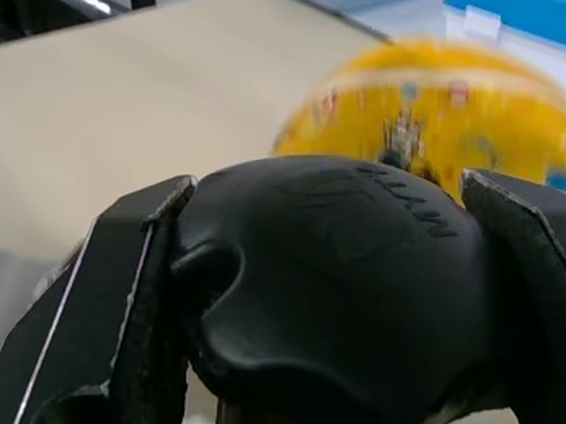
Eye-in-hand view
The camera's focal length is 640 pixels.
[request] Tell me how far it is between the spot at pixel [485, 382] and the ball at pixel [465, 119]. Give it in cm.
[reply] About 21.0 centimetres, straight-line.
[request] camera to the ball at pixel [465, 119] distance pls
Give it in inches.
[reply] Maybe 10.4 inches.
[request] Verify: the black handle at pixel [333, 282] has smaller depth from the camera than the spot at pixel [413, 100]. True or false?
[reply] True.
